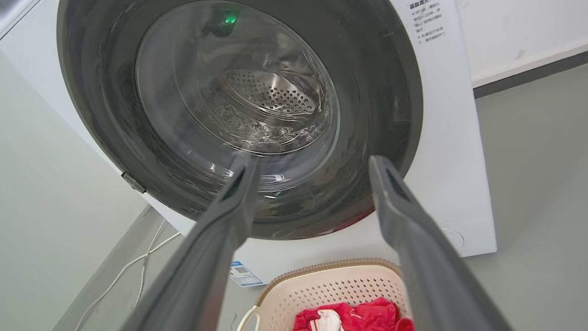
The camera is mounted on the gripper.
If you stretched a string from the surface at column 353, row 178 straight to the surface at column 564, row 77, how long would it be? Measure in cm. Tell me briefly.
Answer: roughly 88.4 cm
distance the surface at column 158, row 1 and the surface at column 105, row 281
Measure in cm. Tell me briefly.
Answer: Roughly 125.8 cm in a straight line.
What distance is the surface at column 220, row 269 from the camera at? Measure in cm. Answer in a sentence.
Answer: I'd say 7.7 cm.
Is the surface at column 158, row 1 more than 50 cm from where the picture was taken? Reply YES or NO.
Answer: NO
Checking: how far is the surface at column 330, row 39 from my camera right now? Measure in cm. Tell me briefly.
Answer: Depth: 28.8 cm.
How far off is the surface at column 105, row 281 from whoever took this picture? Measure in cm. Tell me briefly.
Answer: About 118.6 cm from the camera.
